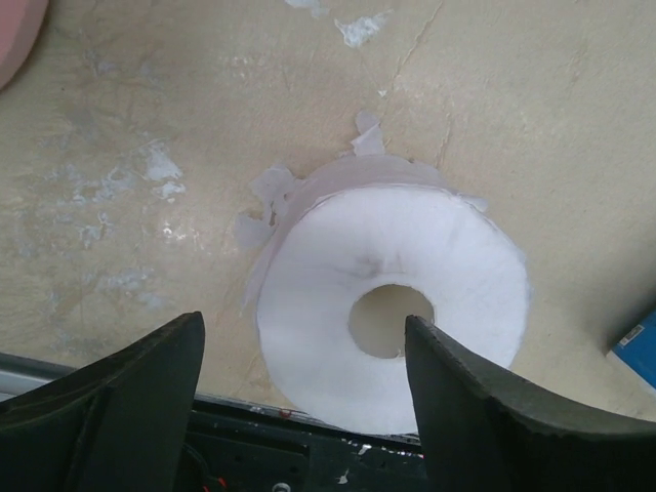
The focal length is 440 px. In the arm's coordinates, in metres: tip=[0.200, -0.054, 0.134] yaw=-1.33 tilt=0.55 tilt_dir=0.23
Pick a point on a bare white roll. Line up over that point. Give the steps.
Bare white roll: at (367, 247)
Where the gripper would land: (305, 290)
Error right in the picture ≈ 0.024 m
Error up in the picture ≈ 0.018 m
Picture right, in the arm's axes = (cos(yaw), sin(yaw)) = (cos(-1.33), sin(-1.33)) = (0.238, -0.971)
Picture up, in the arm's axes = (-sin(yaw), cos(yaw)) = (0.971, 0.238)
Move = error right × picture right + error up × picture up = 0.024 × (0.238, -0.971) + 0.018 × (0.971, 0.238) = (0.023, -0.019) m
Goal = tip + move = (0.200, -0.054) + (0.023, -0.019) = (0.223, -0.073) m
Length of the move = √(0.023² + (-0.019)²) = 0.030 m
Lined up to begin with (within 0.02 m)? 0.030 ≥ 0.02, so no
